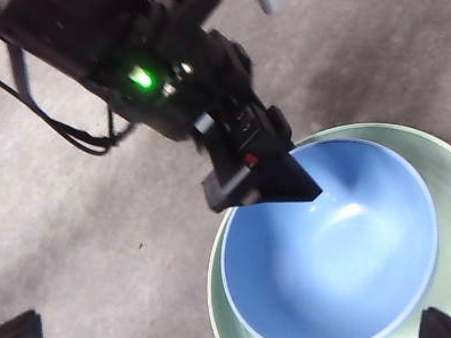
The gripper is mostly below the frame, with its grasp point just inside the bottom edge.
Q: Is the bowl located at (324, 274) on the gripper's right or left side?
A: Right
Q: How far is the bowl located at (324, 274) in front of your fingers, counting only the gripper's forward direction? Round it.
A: 8 inches
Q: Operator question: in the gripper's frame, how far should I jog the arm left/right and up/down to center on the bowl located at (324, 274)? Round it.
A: Right: 2 inches and down: 4 inches
